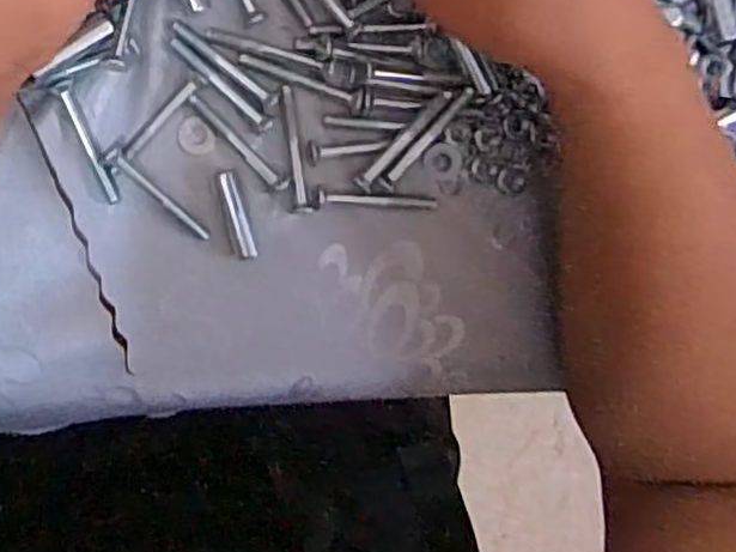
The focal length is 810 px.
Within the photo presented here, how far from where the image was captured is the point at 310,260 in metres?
0.37

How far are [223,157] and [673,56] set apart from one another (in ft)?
0.59

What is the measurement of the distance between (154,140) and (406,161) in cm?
11.0

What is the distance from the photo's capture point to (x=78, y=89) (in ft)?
1.05

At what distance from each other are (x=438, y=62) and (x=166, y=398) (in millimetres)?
191

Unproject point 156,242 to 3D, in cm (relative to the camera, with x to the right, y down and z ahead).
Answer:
(-9.3, -1.5, 34.4)

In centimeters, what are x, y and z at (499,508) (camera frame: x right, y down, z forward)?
(18.5, 34.2, 129.2)

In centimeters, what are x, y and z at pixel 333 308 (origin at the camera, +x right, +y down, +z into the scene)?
(-1.8, 1.4, 37.4)

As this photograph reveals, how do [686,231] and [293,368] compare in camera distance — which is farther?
[293,368]

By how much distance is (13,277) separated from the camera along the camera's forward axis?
1.069 feet

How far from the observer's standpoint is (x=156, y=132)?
334 mm

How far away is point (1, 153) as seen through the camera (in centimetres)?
31.6

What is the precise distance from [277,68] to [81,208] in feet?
0.34

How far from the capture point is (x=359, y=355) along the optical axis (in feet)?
1.25

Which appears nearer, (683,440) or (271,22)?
(271,22)

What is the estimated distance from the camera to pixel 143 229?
1.117 feet

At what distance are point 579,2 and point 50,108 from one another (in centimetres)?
20.7

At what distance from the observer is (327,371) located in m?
0.38

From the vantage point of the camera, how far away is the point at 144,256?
34.3 cm

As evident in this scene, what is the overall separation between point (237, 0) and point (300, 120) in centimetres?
5.8
